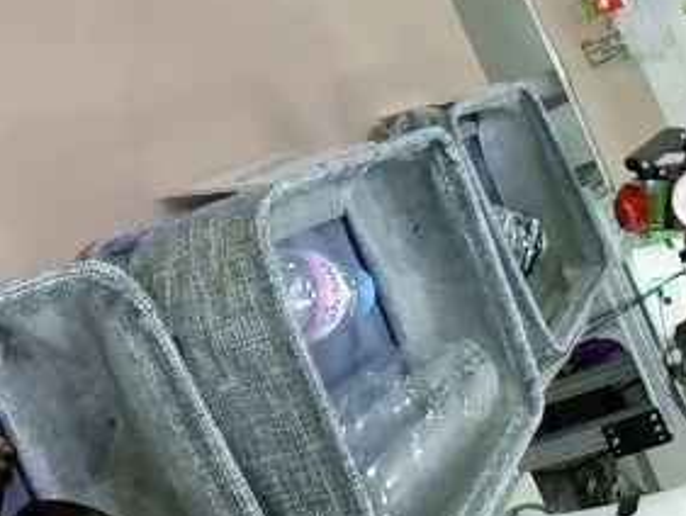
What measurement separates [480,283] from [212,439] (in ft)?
1.088

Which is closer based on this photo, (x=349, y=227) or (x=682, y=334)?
(x=349, y=227)

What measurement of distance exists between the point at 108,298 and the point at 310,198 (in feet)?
0.842

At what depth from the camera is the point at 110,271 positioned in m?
0.328

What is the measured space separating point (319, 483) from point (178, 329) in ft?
0.301

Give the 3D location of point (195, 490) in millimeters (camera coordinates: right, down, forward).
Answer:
(-61, 94, 349)

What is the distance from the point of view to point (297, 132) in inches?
26.52

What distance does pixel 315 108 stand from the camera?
708 millimetres

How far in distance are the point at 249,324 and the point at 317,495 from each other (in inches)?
3.24

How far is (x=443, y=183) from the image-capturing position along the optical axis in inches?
24.68

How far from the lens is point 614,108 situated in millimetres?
1943

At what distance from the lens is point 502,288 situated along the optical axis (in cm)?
62.9

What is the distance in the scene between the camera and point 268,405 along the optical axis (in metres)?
0.377

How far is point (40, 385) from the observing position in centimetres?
35.1

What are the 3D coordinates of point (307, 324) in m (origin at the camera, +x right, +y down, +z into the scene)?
(-0.023, 0.043, 0.565)

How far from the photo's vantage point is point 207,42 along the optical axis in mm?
610

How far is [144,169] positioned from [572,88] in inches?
50.44

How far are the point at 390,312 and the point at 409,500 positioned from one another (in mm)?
153

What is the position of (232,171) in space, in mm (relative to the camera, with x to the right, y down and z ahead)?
(-74, -58, 582)
